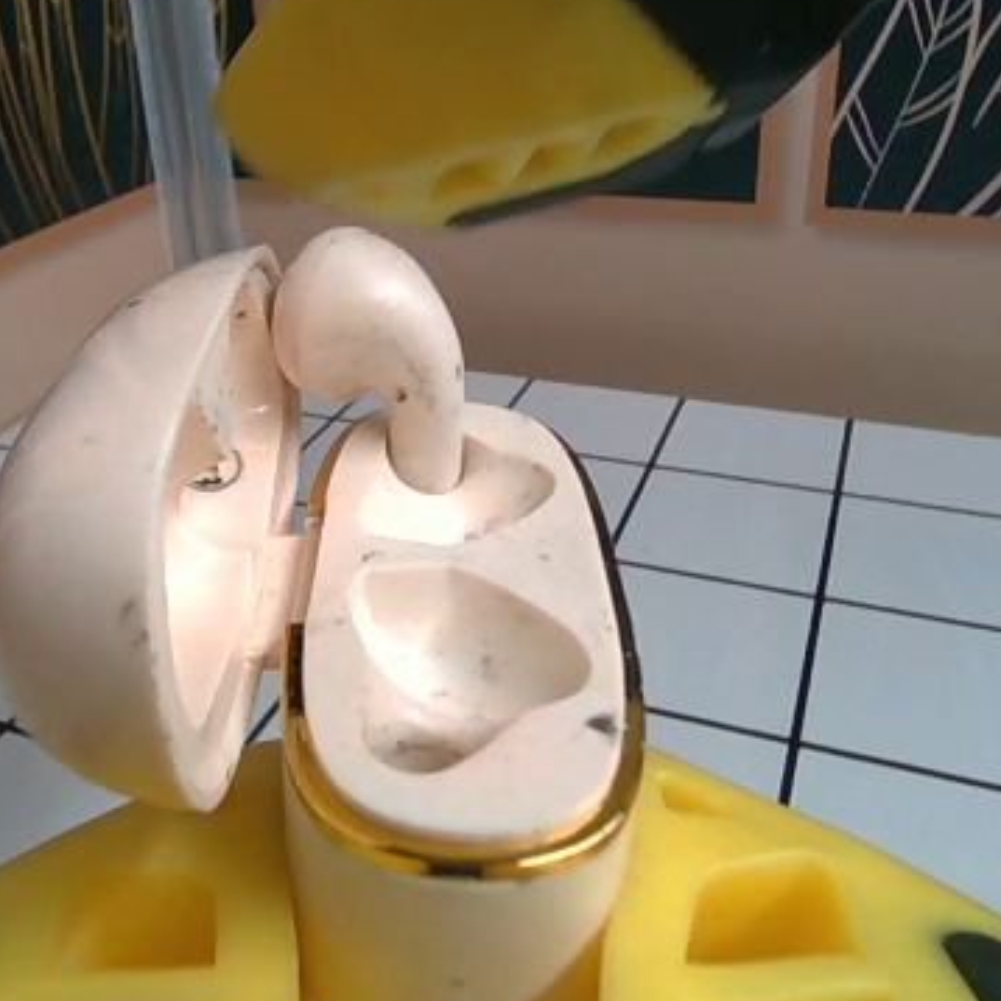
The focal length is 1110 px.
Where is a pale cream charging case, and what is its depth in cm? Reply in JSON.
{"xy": [440, 627], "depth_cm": 7.9}
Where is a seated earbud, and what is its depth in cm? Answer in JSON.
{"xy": [359, 322], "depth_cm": 9.0}
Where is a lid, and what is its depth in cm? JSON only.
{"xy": [135, 557], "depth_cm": 6.6}
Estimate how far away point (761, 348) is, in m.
0.73
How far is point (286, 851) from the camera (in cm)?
7.7
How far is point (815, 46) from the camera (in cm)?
15.1
